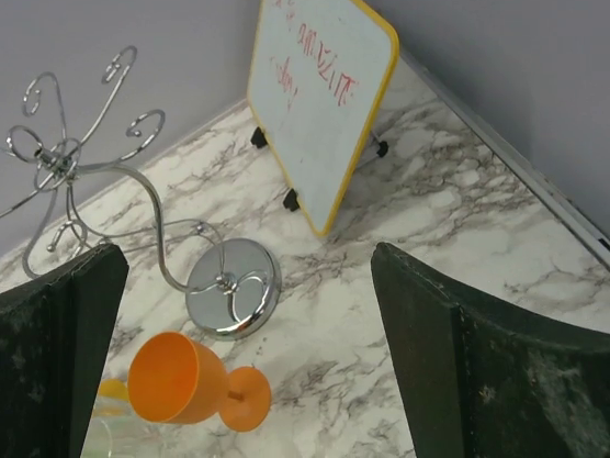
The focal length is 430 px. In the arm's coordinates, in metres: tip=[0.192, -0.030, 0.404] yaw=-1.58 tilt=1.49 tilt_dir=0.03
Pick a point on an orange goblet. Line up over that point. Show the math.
Orange goblet: at (182, 376)
Spot straight below the gripper: (427, 414)
Offset right in the picture ≈ -0.222 m
Offset up in the picture ≈ 0.038 m
Picture right, in the arm's axes = (cos(yaw), sin(yaw)) = (cos(-1.58), sin(-1.58)) = (-0.009, -1.000)
Picture up, in the arm's axes = (-sin(yaw), cos(yaw)) = (1.000, -0.009)
Move = offset right × picture right + offset up × picture up = -0.222 × (-0.009, -1.000) + 0.038 × (1.000, -0.009) = (0.040, 0.222) m
Goal = tip + move = (0.192, -0.030) + (0.040, 0.222) = (0.232, 0.192) m
Distance to move = √(0.040² + 0.222²) = 0.226 m
Lined up before moving (within 0.02 m)? 0.226 ≥ 0.02, so no
